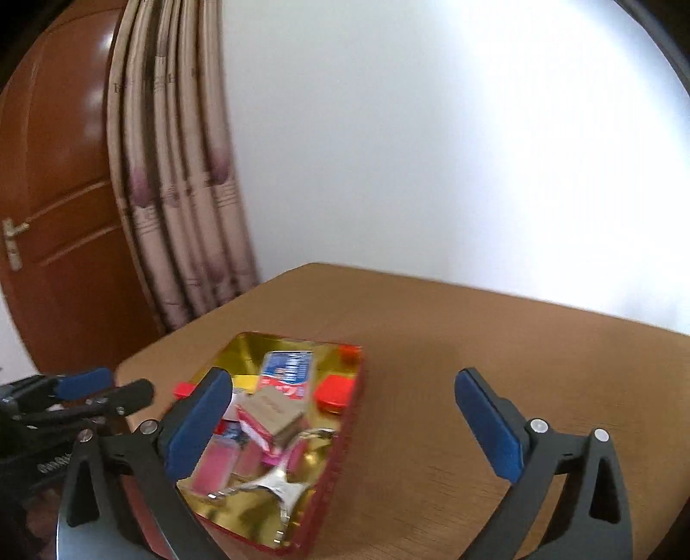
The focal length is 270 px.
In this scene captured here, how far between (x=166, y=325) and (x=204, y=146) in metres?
0.68

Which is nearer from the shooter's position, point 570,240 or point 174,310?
point 570,240

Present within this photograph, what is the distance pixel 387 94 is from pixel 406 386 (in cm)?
57.8

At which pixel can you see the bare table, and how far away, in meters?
(475, 345), 0.366 meters

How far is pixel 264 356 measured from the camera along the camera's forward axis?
0.37 metres

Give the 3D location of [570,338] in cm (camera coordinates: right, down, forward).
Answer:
(31.2, 6.6, 27.5)

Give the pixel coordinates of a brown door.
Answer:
(56, 216)

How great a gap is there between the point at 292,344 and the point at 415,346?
0.19 meters

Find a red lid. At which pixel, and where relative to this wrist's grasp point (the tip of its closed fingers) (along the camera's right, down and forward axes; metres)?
(332, 390), offset (-0.017, 0.077, 0.166)

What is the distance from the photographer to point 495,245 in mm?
484

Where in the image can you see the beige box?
[272,409]

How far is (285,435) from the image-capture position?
20.3 centimetres

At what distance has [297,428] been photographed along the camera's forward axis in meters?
0.22

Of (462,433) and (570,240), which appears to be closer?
(462,433)

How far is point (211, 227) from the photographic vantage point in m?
0.88

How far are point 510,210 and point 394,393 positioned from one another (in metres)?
0.40

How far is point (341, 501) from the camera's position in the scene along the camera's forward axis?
19.6cm

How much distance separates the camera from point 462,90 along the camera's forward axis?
38.4 centimetres

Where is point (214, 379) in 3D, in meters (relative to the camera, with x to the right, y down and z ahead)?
(-0.052, 0.035, 0.093)

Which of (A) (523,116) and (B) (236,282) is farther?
(B) (236,282)

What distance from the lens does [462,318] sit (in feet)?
1.47
